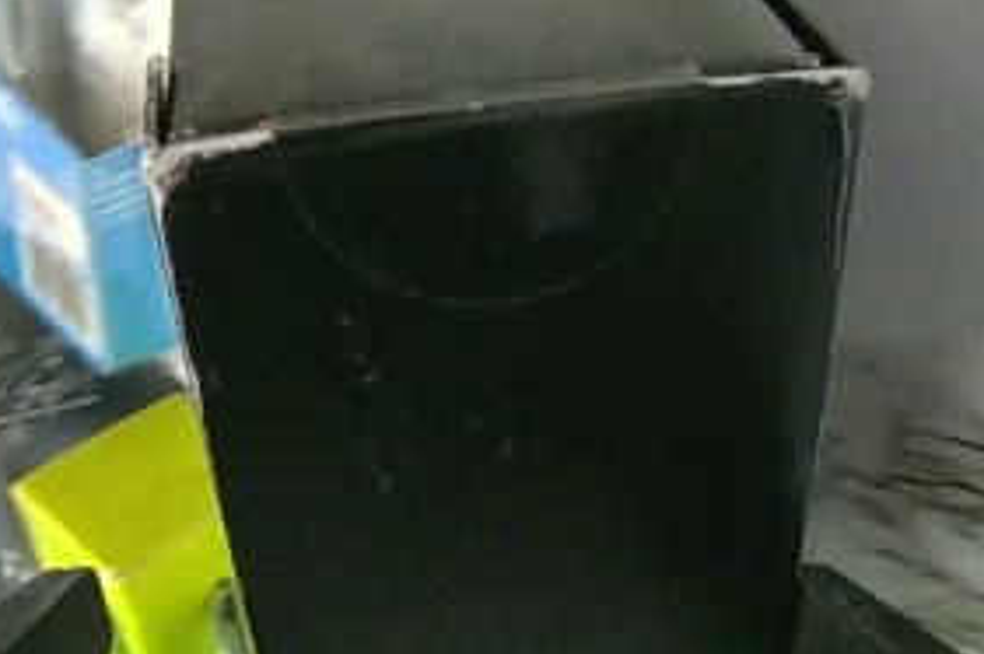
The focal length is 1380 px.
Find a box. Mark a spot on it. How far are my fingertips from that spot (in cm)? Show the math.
Where the fingertips would meet: pixel (436, 598), depth ≈ 14.9 cm
Box: pixel (484, 445), depth ≈ 11.7 cm
Ahead = object depth − fingertip depth = 11.7 − 14.9 = -3.2 cm
Right of the fingertips ≈ 0.5 cm
Down from the fingertips ≈ -1.7 cm
Straight-line distance = √(ahead² + right² + down²) = √((-3.2)² + 0.5² + (-1.7)²) = 3.7 cm
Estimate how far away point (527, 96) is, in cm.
10.1
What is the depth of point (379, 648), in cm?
13.0
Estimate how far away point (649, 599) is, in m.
0.131
